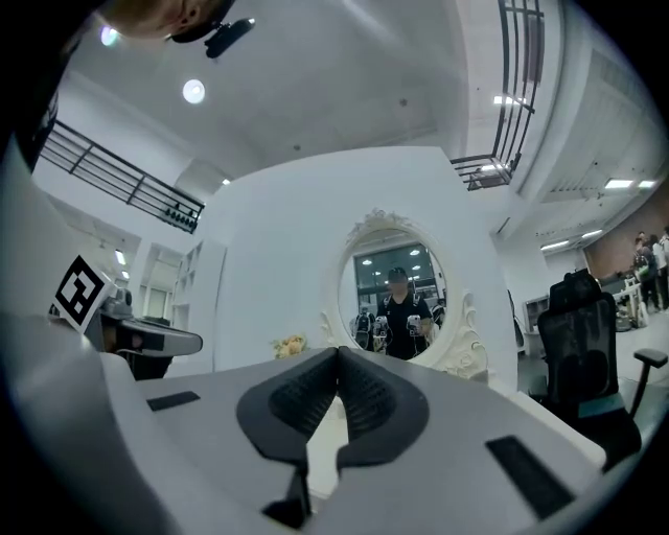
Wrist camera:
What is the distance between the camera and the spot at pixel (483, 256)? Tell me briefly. Depth: 50.3 cm.
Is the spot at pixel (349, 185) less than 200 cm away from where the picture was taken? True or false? True
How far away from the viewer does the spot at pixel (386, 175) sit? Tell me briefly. Close to 84.2 cm.
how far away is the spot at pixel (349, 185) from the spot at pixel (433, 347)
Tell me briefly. Roughly 102.1 cm.
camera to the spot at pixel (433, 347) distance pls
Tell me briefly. It's about 54.8 cm away.
